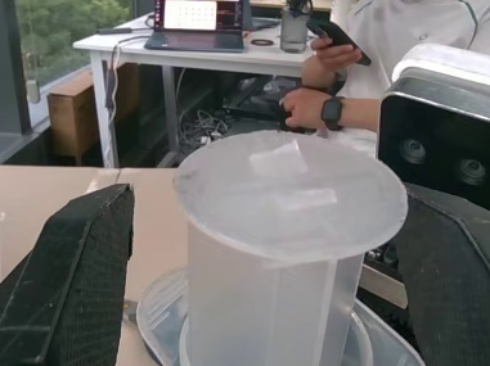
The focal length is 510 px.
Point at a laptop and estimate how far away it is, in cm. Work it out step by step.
Pixel: (201, 12)
Edge pixels: (154, 11), (241, 13)
Apparent size = sqrt((241 - 154)^2 + (13 - 11)^2) = 87 px
Physical size: about 25.8 cm
Depth = focal length * physical size / apparent size = 510 * 25.8 / 87 = 151.2 cm
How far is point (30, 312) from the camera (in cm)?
6.3
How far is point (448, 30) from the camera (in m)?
0.96
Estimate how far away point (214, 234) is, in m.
0.08
